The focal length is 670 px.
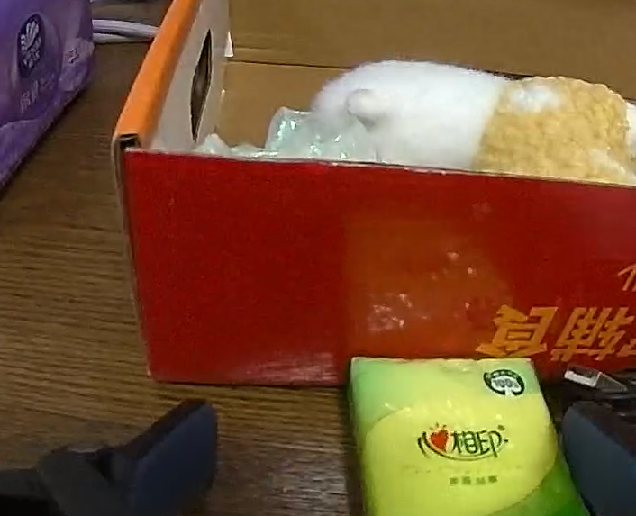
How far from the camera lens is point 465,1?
0.329 metres

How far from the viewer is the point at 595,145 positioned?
0.190 meters

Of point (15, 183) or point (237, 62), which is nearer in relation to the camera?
point (15, 183)

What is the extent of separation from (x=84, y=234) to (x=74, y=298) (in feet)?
0.108

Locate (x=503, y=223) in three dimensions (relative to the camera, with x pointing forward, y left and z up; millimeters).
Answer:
(142, -40, 7)

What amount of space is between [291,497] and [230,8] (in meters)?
0.256

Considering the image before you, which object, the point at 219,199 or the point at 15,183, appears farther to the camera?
the point at 15,183

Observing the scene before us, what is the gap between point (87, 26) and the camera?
11.67 inches

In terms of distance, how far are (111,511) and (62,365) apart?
0.360 feet

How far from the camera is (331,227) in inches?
5.58

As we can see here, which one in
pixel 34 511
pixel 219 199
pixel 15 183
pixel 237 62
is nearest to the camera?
pixel 34 511

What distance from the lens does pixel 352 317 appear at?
0.160m

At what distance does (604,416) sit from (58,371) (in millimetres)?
142

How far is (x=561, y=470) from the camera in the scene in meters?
0.140

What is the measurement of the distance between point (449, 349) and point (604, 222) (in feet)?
0.169

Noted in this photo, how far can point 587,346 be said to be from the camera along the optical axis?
0.564 feet

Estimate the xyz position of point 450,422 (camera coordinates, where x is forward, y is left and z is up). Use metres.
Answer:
(0.149, -0.030, -0.038)

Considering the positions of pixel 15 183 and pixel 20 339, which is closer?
pixel 20 339

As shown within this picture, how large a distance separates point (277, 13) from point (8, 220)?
0.176 meters

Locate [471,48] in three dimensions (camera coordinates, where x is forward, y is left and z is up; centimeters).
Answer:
(34.6, -8.1, 11.4)

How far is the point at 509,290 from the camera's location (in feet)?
0.511

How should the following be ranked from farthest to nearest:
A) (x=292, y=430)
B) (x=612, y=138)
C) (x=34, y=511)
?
(x=612, y=138) > (x=292, y=430) > (x=34, y=511)

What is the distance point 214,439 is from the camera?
142 mm
